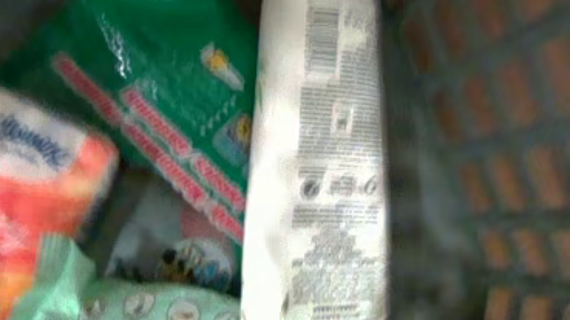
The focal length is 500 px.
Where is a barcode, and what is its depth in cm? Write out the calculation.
Position in the image: (323, 14)
Opposite edges: (322, 5), (322, 73)
Apparent span = 73 - 5 = 68 px
Real span ≈ 2.7 cm
Depth = focal length × real span / apparent span = 500 × 2.7 / 68 = 19.9 cm
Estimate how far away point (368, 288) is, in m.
0.199
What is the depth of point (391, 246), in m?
0.248
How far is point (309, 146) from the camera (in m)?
0.193
